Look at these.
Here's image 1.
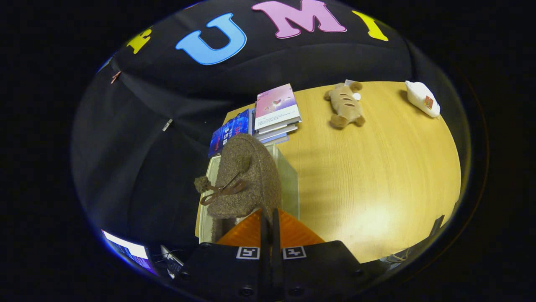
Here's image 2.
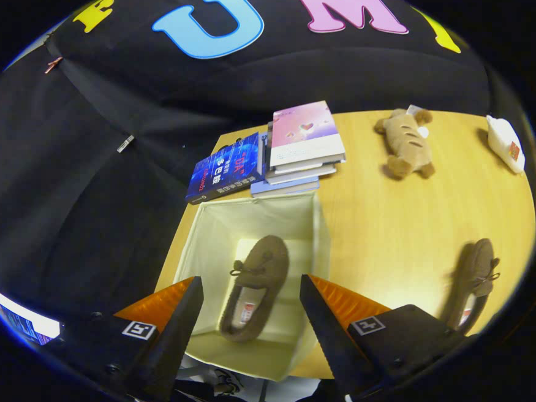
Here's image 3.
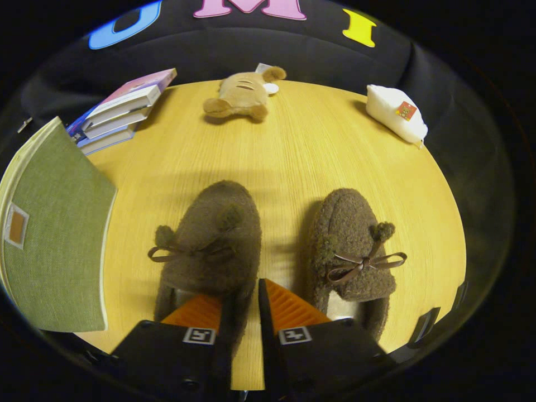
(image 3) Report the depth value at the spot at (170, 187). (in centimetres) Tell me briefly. Around 23.9 cm.
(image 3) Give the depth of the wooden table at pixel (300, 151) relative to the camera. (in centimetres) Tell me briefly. Its depth is about 29.2 cm.
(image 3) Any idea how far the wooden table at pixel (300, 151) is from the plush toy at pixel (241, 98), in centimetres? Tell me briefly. I get 15.5 cm.
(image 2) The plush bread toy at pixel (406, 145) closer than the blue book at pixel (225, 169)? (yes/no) yes
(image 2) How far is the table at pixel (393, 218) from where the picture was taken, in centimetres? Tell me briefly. 35.1 cm or so.
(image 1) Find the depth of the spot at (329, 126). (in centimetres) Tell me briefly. Maybe 45.1 cm.
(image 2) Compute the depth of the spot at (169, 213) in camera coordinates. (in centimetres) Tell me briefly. Looks like 95.0 cm.
